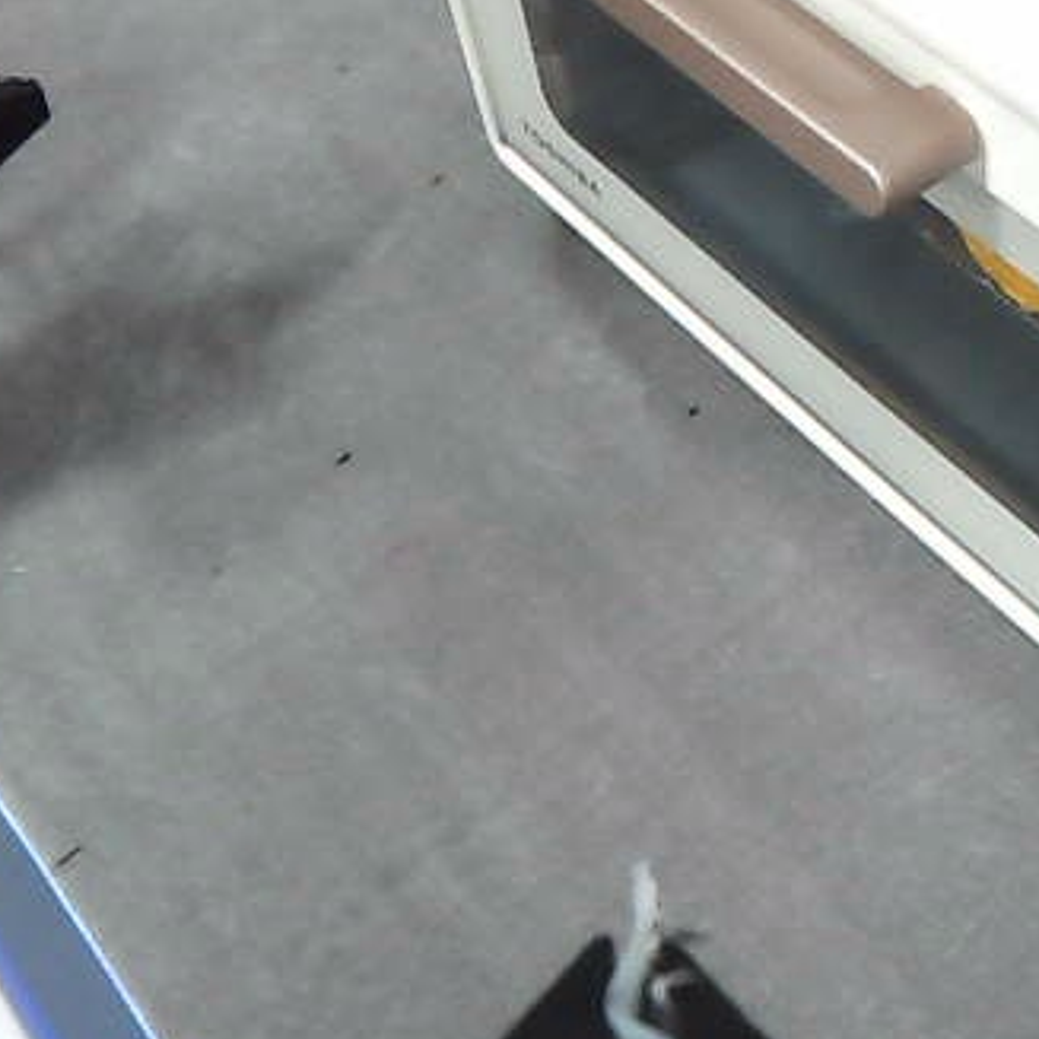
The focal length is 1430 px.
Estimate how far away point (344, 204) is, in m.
0.533
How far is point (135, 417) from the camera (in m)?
0.503
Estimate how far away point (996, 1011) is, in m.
0.394
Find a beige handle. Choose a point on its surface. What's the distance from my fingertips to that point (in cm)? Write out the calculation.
Where the fingertips would meet: pixel (637, 970), depth ~ 13.4 cm
Beige handle: pixel (878, 135), depth ~ 27.6 cm
Ahead = object depth - fingertip depth = 27.6 - 13.4 = 14.2 cm
Right of the fingertips ~ 4.6 cm
Down from the fingertips ~ -13.4 cm
Straight-line distance = sqrt(ahead**2 + right**2 + down**2) = sqrt(14.2**2 + 4.6**2 + (-13.4)**2) = 20.1 cm
